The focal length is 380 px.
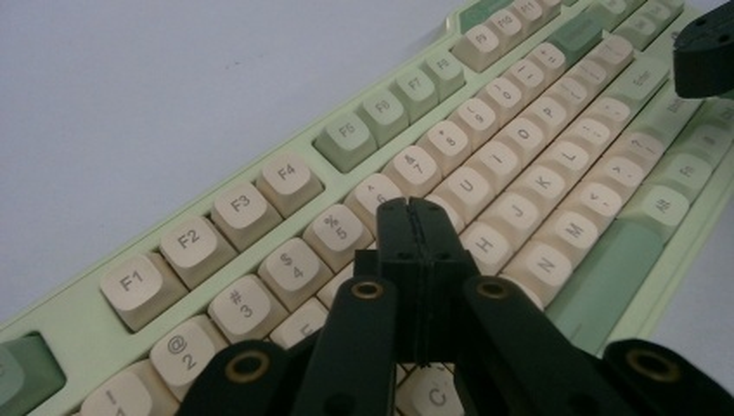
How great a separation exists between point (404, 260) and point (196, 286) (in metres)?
0.076

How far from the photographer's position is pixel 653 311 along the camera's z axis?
0.418ft

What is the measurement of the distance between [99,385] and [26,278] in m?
0.077

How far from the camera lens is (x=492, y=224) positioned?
13.2 centimetres

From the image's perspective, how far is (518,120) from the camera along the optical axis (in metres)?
0.157

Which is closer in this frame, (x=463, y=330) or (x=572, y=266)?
(x=463, y=330)

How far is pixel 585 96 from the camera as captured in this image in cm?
16.9

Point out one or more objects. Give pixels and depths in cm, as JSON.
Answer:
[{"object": "keyboard", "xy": [520, 148], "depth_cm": 15.1}]

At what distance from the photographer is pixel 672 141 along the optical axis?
16.2cm

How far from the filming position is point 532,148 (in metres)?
0.151

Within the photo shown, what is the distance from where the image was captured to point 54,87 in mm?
201

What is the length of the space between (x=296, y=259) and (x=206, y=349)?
0.116 feet

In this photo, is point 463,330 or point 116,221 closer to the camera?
point 463,330

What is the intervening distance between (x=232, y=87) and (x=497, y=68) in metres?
0.139

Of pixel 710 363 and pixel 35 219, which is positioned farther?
pixel 35 219

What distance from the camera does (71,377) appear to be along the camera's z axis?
4.10 inches

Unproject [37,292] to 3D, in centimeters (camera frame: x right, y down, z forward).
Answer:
(-12.8, 3.2, 14.5)

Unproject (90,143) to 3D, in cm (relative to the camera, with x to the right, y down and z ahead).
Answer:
(-13.6, -3.2, 18.3)
